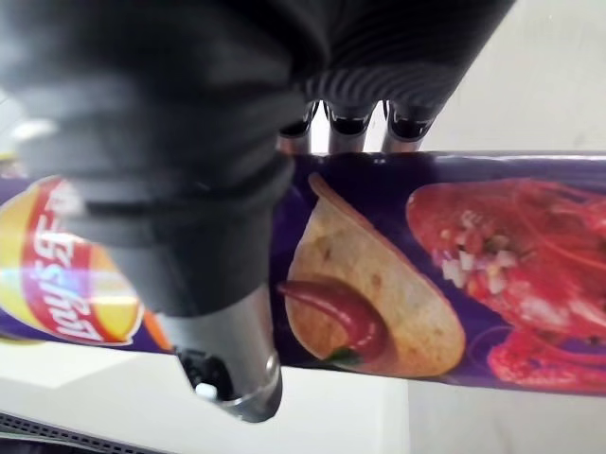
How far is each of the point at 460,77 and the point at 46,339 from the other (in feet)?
0.501

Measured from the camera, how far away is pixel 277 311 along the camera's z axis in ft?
0.287

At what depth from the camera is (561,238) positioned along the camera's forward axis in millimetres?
75

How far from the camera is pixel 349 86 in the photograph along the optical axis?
6.7 cm

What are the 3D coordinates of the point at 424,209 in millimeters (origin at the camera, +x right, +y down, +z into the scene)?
(36, -7, 81)

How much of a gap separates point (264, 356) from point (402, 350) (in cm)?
4.1

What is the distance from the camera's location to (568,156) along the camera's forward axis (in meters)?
0.081

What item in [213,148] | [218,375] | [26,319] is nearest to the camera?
[213,148]

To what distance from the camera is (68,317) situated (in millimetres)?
94

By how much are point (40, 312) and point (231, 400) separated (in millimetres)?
73

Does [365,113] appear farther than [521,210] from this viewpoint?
Yes

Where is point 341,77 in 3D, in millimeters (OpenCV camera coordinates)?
(10, -35, 64)

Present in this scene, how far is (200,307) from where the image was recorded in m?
0.061

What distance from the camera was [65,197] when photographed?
0.296 ft

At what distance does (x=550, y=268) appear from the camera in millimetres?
75

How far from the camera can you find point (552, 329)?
0.077m

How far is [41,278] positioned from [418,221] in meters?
0.118

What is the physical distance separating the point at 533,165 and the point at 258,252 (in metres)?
0.080

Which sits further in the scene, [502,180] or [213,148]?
[502,180]

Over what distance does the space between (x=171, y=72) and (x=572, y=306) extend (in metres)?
0.105

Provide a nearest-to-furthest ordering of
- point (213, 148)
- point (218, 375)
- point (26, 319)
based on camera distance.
point (213, 148)
point (218, 375)
point (26, 319)

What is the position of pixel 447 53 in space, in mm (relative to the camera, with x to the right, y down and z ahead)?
(30, -36, 57)
